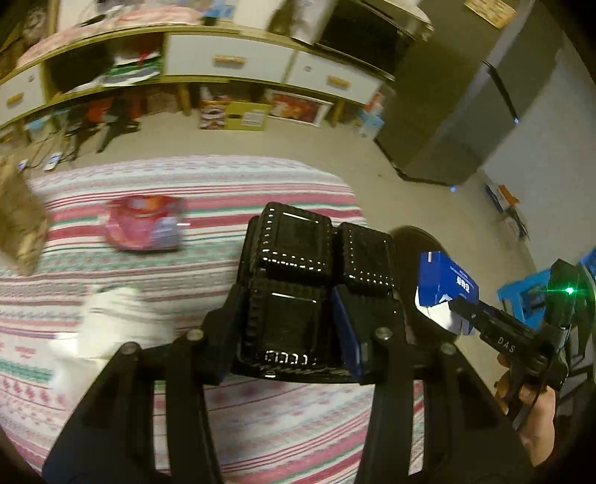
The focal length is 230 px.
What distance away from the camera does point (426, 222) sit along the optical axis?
0.974 meters

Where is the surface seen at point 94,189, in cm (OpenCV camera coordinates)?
(-24.0, -5.5, 20.5)

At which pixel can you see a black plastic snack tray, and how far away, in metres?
(309, 283), 0.120 metres

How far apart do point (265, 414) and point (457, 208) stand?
163.1cm

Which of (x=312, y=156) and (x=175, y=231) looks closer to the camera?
(x=175, y=231)

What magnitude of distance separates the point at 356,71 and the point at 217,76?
594mm

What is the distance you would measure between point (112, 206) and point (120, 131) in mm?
761

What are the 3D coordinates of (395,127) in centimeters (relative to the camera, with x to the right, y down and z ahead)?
(58.5, -57.9, 105.8)

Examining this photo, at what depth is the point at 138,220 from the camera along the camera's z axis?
18.2 cm

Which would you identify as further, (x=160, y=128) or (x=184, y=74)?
(x=160, y=128)

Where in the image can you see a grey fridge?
(481, 111)

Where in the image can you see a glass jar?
(17, 219)

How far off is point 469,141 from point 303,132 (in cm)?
94.4

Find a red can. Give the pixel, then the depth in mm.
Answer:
(143, 223), 182 mm

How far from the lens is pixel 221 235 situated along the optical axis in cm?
24.2

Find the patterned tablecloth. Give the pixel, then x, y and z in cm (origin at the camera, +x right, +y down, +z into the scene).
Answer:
(261, 417), at (-2.4, 16.7, 15.7)

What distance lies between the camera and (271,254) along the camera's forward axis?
0.119 metres

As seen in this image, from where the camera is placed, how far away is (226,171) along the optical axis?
0.291 metres

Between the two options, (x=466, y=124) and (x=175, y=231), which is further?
(x=466, y=124)

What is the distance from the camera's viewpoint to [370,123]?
1102mm

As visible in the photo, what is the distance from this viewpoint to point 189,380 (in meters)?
0.052

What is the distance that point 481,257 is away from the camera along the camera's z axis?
1.060 meters
